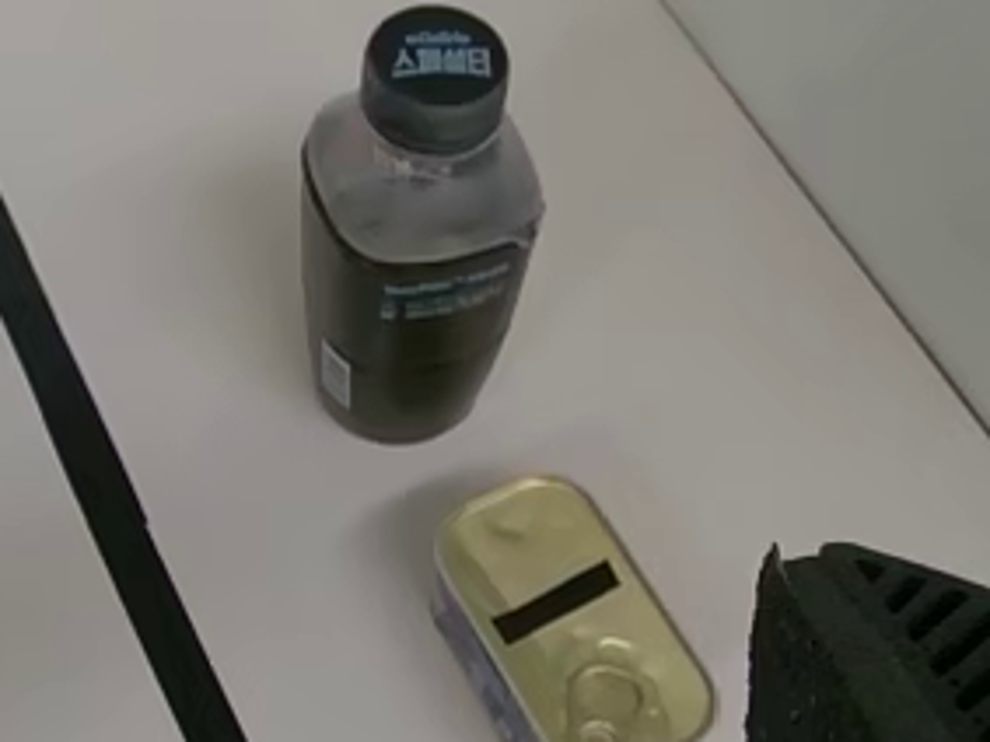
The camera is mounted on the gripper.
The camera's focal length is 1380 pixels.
Does a 3.6 cm opening suffice to grasp the bottle across its width? Write 1 for yes and 0 for no. -> 0
What is the distance between the camera and the bottle? (in cm) -> 39.0 cm
Report the point-to-point distance between the can near (x=585, y=677) and the bottle near (x=425, y=204). (in cm) -> 15.0 cm
